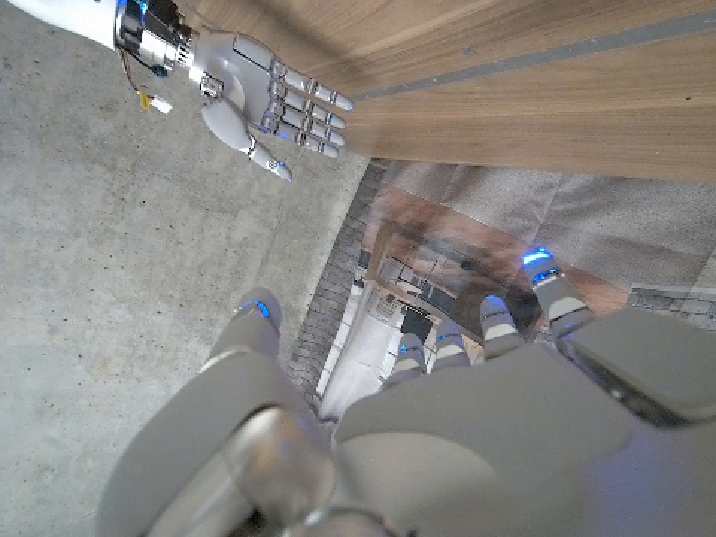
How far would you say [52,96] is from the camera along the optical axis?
2.148 ft

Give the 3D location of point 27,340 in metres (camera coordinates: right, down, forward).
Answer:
(-0.718, 0.145, 0.711)

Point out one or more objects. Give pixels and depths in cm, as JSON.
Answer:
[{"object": "table", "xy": [506, 112], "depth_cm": 45.7}]

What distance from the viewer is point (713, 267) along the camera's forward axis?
0.411m

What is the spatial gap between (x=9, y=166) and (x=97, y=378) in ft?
1.496

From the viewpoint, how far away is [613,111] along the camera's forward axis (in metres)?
0.365

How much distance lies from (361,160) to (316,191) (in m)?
0.168

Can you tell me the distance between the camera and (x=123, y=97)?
0.711m

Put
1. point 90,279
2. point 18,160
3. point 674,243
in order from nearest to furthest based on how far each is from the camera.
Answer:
point 674,243
point 18,160
point 90,279

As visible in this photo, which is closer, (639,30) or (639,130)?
(639,30)

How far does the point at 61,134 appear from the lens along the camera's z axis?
2.206 feet

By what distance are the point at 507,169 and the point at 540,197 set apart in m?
0.086

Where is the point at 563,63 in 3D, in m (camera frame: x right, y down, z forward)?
(0.200, -0.184, 0.332)

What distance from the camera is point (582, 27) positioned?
0.935ft

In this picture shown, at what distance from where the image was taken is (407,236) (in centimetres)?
80.2

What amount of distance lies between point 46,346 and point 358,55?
860 millimetres

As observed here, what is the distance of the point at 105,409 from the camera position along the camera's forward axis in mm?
826
